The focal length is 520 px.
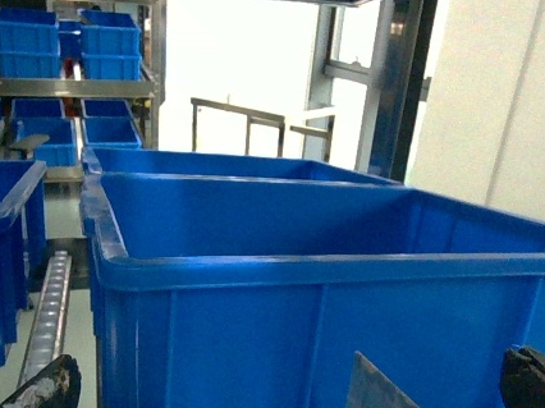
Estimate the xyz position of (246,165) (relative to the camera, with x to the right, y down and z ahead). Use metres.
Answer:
(-0.046, -0.065, 0.906)

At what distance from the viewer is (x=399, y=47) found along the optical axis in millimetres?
882

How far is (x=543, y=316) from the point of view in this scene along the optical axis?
0.433 m

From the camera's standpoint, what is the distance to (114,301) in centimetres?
29.4

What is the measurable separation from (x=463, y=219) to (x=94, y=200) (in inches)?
17.84

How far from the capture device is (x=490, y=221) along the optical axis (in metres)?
0.626

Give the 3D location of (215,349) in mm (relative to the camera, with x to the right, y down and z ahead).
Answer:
(-36, 92, 319)

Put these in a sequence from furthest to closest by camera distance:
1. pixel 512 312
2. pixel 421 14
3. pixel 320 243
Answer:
1. pixel 421 14
2. pixel 320 243
3. pixel 512 312

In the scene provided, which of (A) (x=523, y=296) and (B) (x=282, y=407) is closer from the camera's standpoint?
(B) (x=282, y=407)

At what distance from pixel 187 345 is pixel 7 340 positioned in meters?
0.344

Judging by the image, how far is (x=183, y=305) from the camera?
0.303 metres

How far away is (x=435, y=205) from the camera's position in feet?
2.343

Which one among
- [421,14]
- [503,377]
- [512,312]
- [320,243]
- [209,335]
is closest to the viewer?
[503,377]

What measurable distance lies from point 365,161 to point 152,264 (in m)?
0.730

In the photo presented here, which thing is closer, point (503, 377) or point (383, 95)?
point (503, 377)

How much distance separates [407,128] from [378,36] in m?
0.184

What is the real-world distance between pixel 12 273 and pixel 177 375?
1.066 feet

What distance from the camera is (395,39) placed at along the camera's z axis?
890 millimetres

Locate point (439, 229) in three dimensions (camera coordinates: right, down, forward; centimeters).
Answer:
(22.5, 3.6, 70.4)

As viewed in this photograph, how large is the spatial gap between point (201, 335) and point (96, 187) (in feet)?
0.859

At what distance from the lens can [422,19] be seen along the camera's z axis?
33.28 inches

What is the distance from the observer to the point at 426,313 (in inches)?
14.86

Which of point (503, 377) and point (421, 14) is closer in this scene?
point (503, 377)
